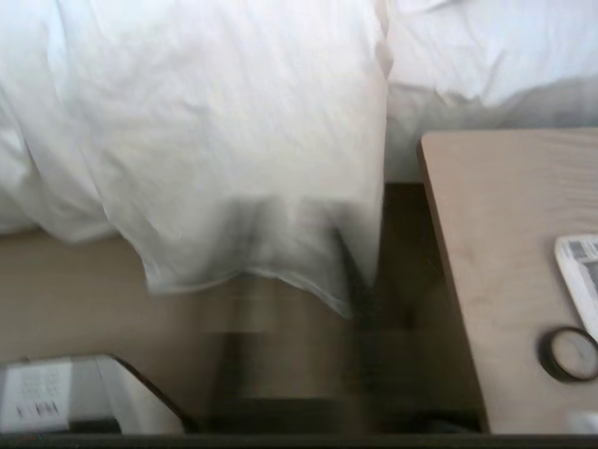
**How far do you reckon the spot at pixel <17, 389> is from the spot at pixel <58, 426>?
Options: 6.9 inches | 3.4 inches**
3.4 inches

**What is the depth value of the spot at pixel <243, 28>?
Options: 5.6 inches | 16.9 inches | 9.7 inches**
16.9 inches

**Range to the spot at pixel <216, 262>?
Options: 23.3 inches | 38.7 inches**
23.3 inches

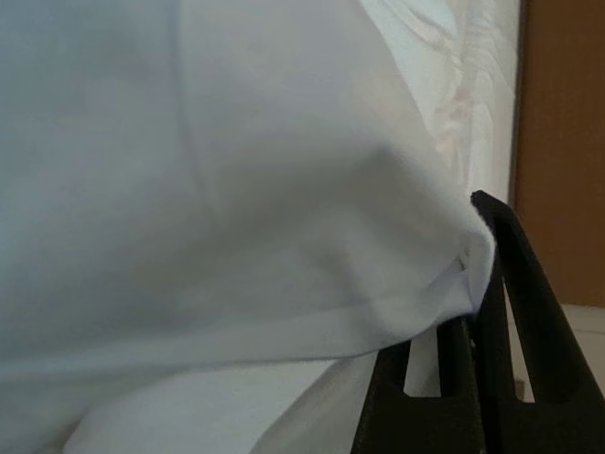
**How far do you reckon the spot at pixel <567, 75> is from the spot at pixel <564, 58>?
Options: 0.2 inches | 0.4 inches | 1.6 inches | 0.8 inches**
1.6 inches

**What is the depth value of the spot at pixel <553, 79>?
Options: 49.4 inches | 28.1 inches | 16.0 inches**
49.4 inches

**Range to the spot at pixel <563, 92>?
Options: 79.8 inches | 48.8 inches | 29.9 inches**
48.8 inches

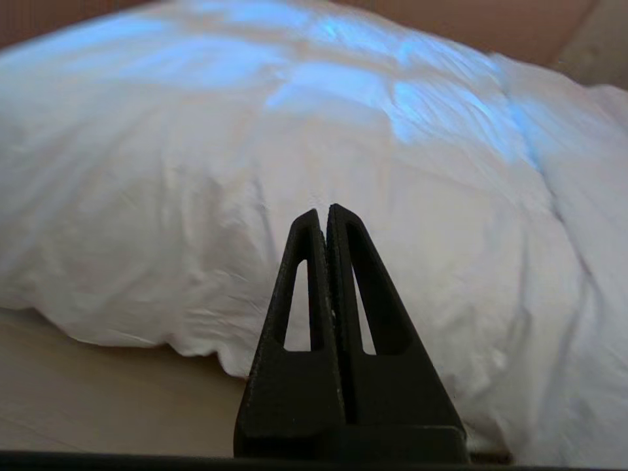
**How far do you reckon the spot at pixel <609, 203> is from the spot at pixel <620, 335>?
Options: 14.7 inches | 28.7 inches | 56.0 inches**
14.7 inches

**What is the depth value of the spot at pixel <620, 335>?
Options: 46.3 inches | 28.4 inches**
28.4 inches

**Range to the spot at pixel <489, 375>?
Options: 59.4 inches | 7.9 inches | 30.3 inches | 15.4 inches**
30.3 inches

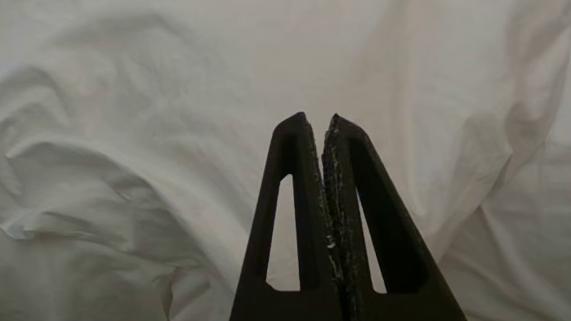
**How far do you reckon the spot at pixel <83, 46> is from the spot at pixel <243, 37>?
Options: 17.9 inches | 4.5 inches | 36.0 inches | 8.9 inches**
4.5 inches

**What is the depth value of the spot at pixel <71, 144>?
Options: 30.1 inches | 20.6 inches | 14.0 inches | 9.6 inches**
14.0 inches

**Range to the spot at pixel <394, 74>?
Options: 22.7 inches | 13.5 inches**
13.5 inches

